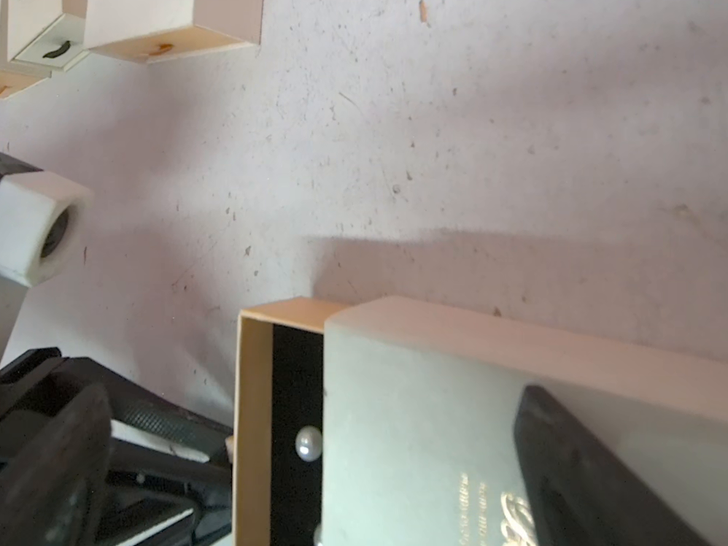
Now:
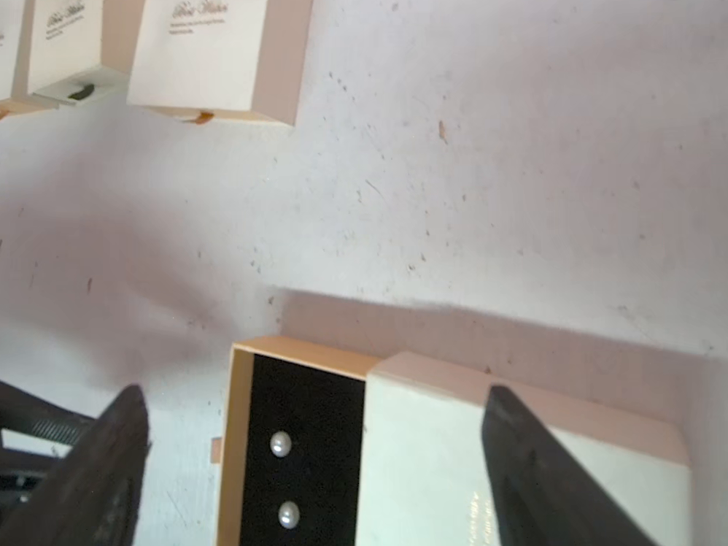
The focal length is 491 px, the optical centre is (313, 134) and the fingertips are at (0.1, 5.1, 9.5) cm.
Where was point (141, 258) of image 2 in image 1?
[127, 220]
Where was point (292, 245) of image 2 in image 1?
[266, 183]
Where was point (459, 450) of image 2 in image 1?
[439, 417]
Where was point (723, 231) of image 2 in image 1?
out of view
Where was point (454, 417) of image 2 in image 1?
[430, 374]
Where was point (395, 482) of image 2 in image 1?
[365, 463]
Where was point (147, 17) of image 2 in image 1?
out of view
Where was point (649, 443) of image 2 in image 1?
out of view
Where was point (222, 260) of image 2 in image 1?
[198, 211]
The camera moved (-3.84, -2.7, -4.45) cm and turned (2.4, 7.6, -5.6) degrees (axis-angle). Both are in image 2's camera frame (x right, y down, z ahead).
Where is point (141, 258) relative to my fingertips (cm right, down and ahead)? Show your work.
Same point in image 1: (127, 220)
Lens distortion: small
With the camera's turn undone = (127, 220) rotated by (-2.4, -7.6, 5.6) degrees = (37, 224)
Parallax in x = 37 - 141 = -104 px
Pixels from centre = 37 - 313 = -276 px
Depth = (focal length * move right - pixels from centre * move ahead) / parallax = (491 * (-3.84) - (-276) * (-4.45)) / (-104) = (-1885.44 - 1228.2) / (-104) = -3113.64 / (-104) = 29.9 cm
Right of the camera ~ -10.5 cm
Down from the camera ~ 7.0 cm
From the fingertips = (right, down, depth) - fingertips = (-10.5, 7.0, 29.9) - (0.1, 5.1, 9.5) = (-10.6, 1.9, 20.4) cm
Is that point where the fingertips would close? no
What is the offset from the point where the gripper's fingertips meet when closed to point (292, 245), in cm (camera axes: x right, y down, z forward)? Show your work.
Same point in image 1: (266, 183)
Lens distortion: small
With the camera's turn undone = (266, 183) rotated by (-2.4, -7.6, 5.6) degrees = (193, 197)
Parallax in x = 193 - 292 = -99 px
Pixels from centre = 193 - 313 = -120 px
Depth = (focal length * move right - pixels from centre * move ahead) / parallax = (491 * (-3.84) - (-120) * (-4.45)) / (-99) = (-1885.44 - 534) / (-99) = -2419.44 / (-99) = 24.4 cm
Right of the camera ~ -1.0 cm
Down from the camera ~ 5.2 cm
From the fingertips = (right, down, depth) - fingertips = (-1.0, 5.2, 24.4) - (0.1, 5.1, 9.5) = (-1.1, 0.1, 14.9) cm
Is that point where the fingertips would close? no
